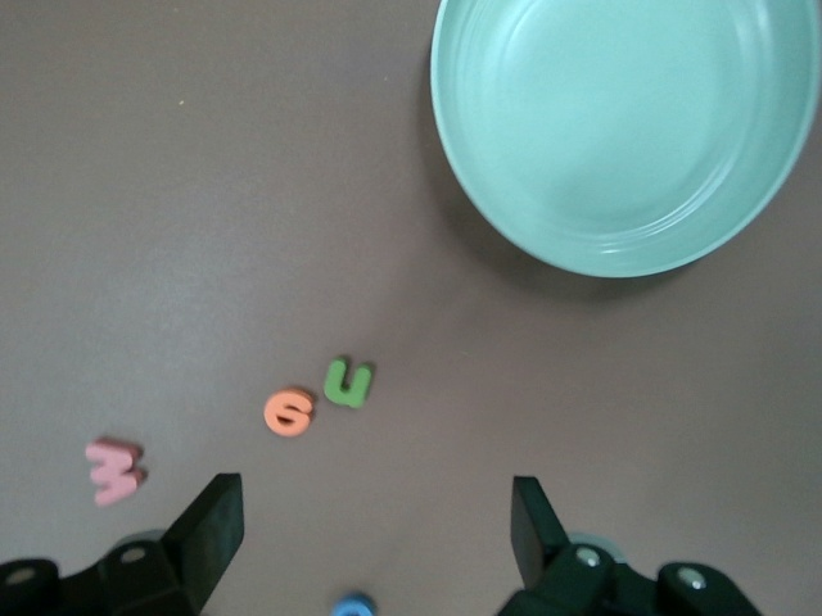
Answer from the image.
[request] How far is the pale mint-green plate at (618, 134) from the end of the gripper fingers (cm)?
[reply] It's 22.1 cm.
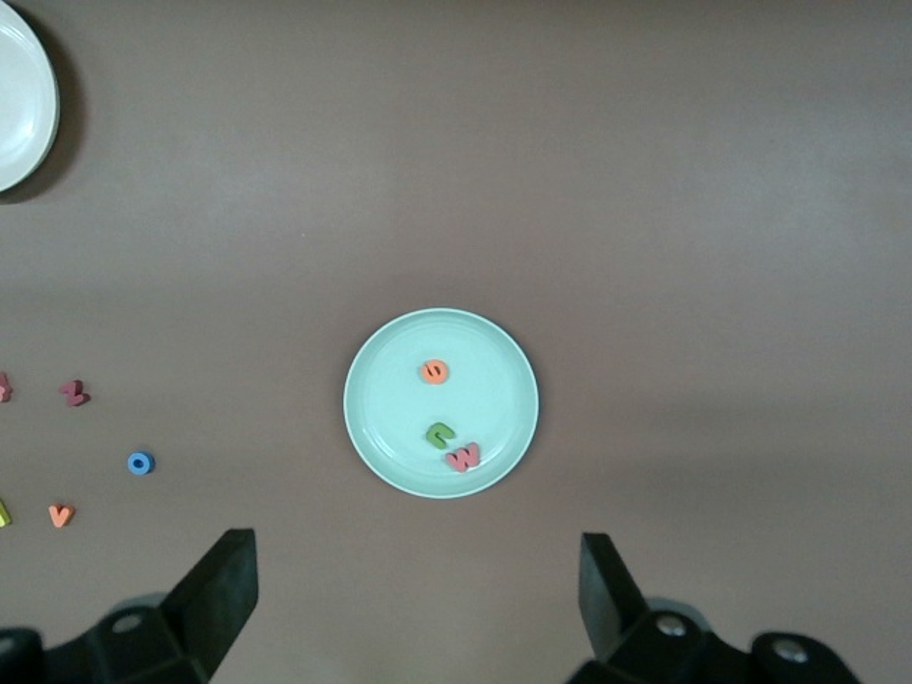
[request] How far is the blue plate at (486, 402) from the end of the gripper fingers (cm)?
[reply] It's 41.7 cm.
